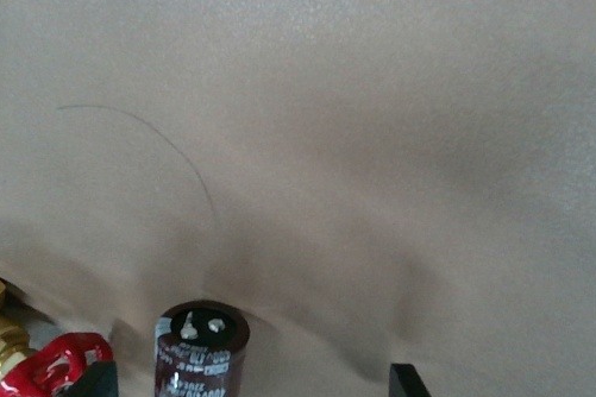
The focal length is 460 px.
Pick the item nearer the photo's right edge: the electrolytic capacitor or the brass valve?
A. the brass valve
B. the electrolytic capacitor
B
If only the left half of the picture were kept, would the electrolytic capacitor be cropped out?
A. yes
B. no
B
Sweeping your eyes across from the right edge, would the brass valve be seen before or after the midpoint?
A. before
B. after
B
